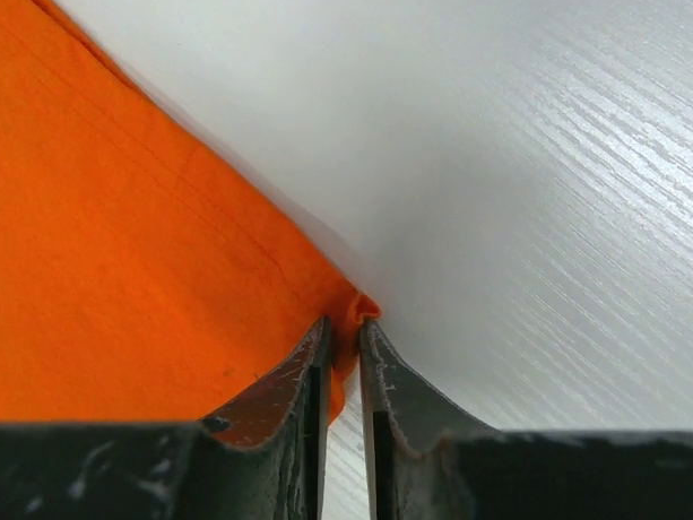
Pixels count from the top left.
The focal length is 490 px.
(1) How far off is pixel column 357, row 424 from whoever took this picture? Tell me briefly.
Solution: Roughly 158 millimetres.
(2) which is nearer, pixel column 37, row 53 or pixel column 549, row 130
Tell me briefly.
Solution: Closer: pixel column 549, row 130
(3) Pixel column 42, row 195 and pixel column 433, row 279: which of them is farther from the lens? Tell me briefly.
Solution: Pixel column 42, row 195 is the farther one.
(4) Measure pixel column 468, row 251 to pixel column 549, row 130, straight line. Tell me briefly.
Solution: I get 38 millimetres.
